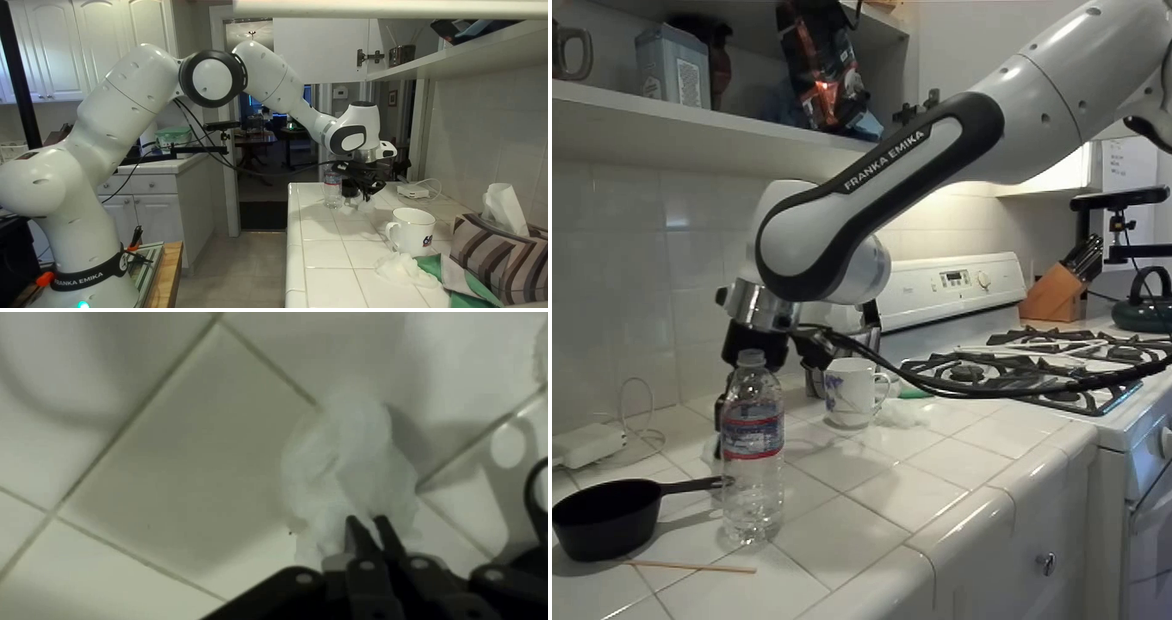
Out of the surface at (365, 607) and the crumpled white tissue at (344, 450), closest to the camera is the surface at (365, 607).
The z-distance from the camera to the surface at (8, 452) is 17.8 centimetres.
Looking through the camera, the surface at (479, 542) is about 22.3 centimetres away.
Given the surface at (281, 587) and the surface at (153, 476), the farther one from the lens is the surface at (153, 476).
A straight line from the surface at (160, 568) to the crumpled white tissue at (344, 450) would be 10.9 centimetres long.
The surface at (494, 508) sits 21.1 centimetres from the camera.
The distance from the camera to the surface at (160, 568) is 21.9 centimetres.
